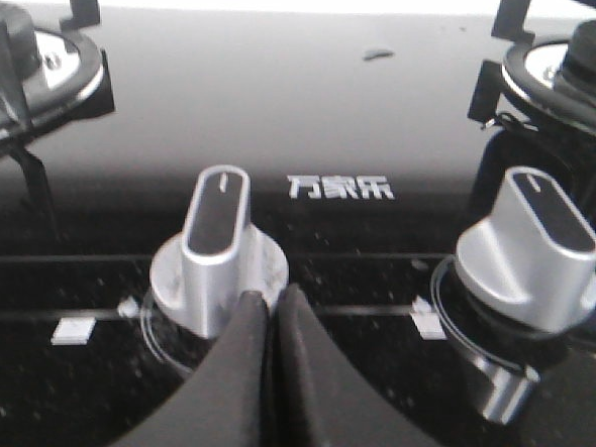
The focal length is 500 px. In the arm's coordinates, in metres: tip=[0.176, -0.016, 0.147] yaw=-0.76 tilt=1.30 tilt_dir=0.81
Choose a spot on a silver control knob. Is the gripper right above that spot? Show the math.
Silver control knob: at (219, 257)
Spot straight below the gripper: (268, 421)
Gap right in the image ≈ -0.014 m
Gap up in the image ≈ 0.023 m
Image right, in the arm's axes = (cos(yaw), sin(yaw)) = (cos(-0.76), sin(-0.76)) = (0.725, -0.689)
Image up, in the arm's axes = (-sin(yaw), cos(yaw)) = (0.689, 0.725)
Move = gap right · image right + gap up · image up = -0.014 · (0.725, -0.689) + 0.023 · (0.689, 0.725) = (0.006, 0.026) m
Goal = tip + move = (0.176, -0.016) + (0.006, 0.026) = (0.182, 0.010) m
Distance to move = √(0.006² + 0.026²) = 0.027 m
Lined up (within 0.02 m)? 0.027 ≥ 0.02, so no
